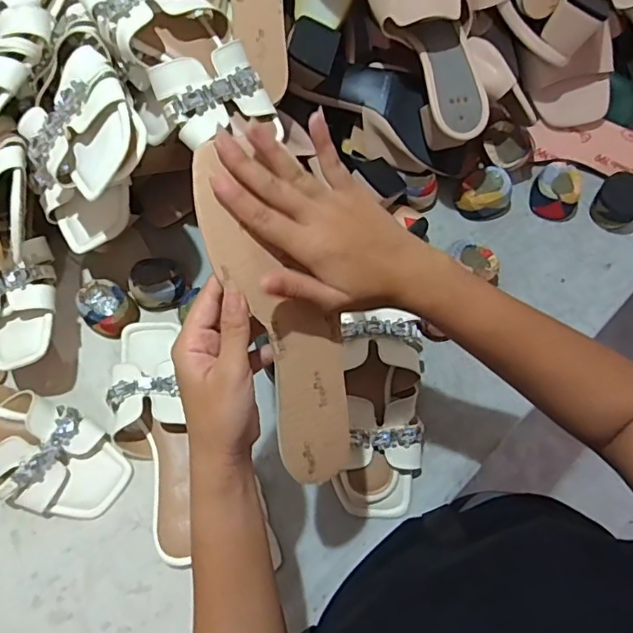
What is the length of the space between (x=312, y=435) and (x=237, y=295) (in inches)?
4.47

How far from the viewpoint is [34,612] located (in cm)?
50.7

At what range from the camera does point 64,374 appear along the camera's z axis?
0.584 m

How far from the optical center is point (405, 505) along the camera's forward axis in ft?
1.723

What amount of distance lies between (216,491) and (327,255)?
0.516 ft

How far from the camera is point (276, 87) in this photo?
1.677 feet

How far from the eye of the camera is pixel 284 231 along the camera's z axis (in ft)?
1.064

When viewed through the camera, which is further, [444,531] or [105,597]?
[105,597]

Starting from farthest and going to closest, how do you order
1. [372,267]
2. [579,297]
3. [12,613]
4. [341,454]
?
[579,297] → [12,613] → [341,454] → [372,267]

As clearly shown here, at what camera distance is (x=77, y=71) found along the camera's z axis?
460 mm

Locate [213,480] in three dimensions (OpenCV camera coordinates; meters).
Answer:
(-0.061, 0.098, 0.327)

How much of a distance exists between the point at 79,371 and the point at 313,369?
1.093 ft

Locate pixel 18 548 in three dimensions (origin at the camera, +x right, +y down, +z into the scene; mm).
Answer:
(-287, 222, 529)

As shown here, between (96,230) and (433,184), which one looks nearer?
(96,230)

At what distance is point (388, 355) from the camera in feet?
1.650

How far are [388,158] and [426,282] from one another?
0.307m

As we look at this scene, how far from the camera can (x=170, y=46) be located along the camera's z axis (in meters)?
0.466

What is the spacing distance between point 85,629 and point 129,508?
10.5cm

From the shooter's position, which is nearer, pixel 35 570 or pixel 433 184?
pixel 35 570

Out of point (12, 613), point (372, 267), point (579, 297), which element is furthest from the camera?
point (579, 297)

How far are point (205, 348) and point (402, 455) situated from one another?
0.859 ft

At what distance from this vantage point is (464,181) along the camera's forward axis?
0.606 m

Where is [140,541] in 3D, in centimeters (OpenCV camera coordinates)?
(-16.8, 21.5, 52.6)
